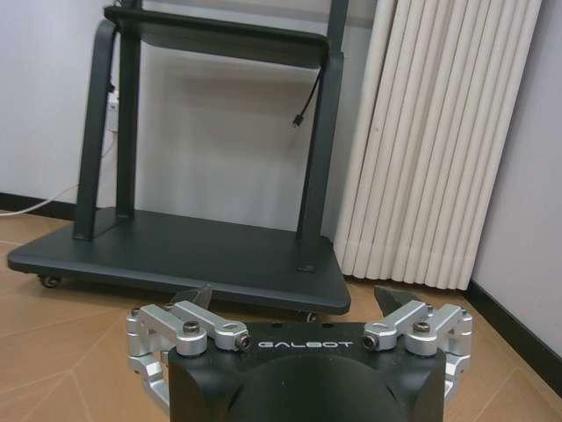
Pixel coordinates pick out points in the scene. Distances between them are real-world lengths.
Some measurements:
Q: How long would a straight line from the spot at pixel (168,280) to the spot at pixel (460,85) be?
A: 0.823 m
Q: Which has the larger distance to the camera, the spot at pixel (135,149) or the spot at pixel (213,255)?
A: The spot at pixel (135,149)
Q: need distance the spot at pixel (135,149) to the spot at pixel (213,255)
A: 0.401 m
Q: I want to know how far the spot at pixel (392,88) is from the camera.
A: 0.852 m
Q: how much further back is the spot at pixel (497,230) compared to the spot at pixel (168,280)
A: 0.209 m
